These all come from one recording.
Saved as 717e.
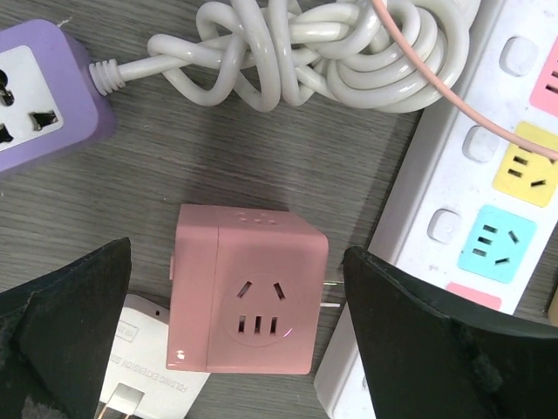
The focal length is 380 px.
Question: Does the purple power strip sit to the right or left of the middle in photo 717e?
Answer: left

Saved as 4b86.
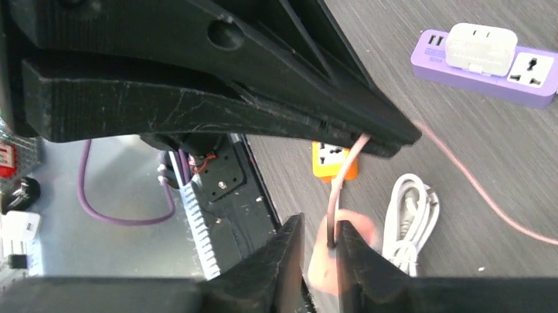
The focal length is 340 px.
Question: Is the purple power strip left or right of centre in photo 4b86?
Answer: right

